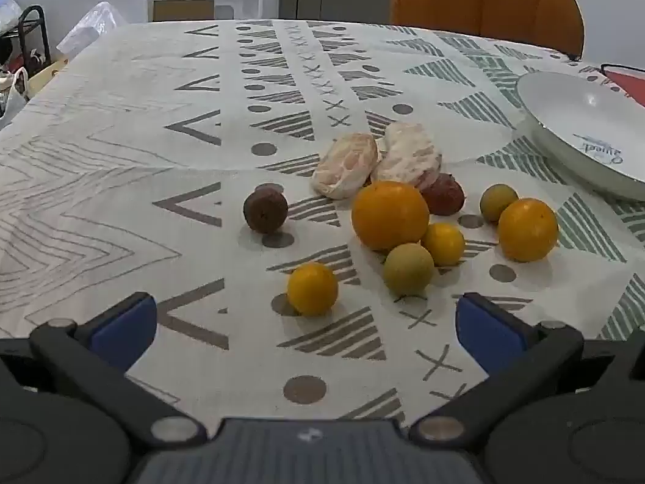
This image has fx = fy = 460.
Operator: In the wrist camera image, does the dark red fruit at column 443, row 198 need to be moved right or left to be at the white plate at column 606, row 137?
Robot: right
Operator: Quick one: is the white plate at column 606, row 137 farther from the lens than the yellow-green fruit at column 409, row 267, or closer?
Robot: farther
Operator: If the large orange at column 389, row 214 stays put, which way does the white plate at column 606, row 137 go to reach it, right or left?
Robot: left
